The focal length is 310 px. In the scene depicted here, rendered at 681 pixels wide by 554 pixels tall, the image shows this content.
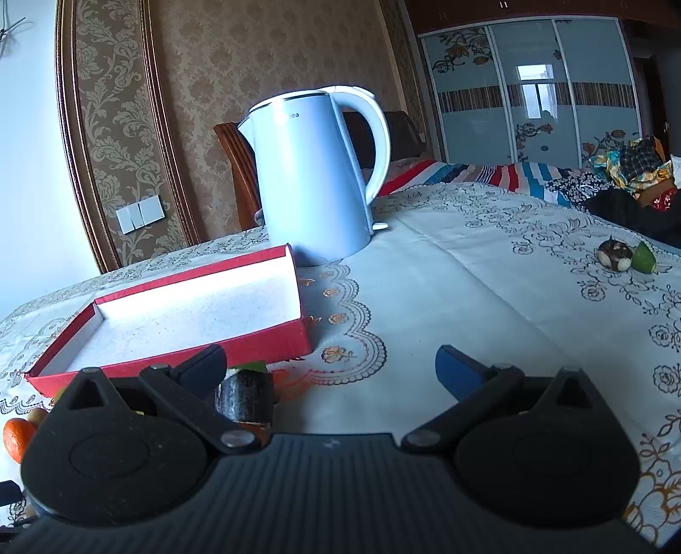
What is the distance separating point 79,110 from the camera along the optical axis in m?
0.714

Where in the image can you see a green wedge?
[644, 258]

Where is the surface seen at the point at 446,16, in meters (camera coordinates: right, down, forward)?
(1.278, -2.771, 2.476)

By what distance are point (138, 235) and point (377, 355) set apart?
1.040 m

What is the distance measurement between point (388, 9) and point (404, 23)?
37.1 cm

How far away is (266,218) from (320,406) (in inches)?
12.50

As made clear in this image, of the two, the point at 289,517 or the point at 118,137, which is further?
the point at 118,137

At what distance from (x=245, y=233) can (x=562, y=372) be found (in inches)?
25.98

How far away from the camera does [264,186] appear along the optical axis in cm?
42.4

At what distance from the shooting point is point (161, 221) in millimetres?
1030

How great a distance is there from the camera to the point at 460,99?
2.934 metres

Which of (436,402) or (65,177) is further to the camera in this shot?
(65,177)

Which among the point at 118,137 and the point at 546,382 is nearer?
the point at 546,382

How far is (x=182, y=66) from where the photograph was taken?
3.369ft

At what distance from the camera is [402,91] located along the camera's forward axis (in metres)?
2.384

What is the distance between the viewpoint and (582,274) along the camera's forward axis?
245 millimetres

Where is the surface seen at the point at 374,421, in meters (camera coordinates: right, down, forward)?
(0.026, 0.088, 0.169)

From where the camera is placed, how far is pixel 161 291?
15.25 inches
